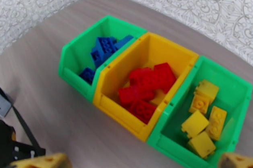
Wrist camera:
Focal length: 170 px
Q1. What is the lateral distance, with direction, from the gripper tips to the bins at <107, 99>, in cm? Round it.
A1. Left: 7 cm.

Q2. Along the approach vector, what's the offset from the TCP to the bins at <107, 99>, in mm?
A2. 184 mm.

